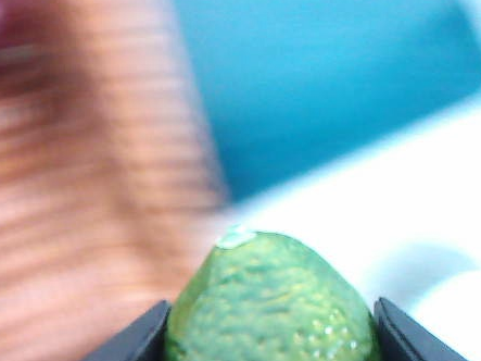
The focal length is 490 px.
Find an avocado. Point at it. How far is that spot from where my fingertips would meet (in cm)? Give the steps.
Where the fingertips would meet: at (279, 313), depth ~ 12.3 cm
Avocado: at (276, 353), depth ~ 9.6 cm
Forward = object depth - fingertip depth = 9.6 - 12.3 = -2.7 cm
Right of the fingertips ~ -0.1 cm
Down from the fingertips ~ 0.1 cm
Total distance = sqrt(forward**2 + right**2 + down**2) = sqrt((-2.7)**2 + (-0.1)**2 + 0.1**2) = 2.7 cm
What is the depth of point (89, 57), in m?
0.239
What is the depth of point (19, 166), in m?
0.244
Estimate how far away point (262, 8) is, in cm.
30.5
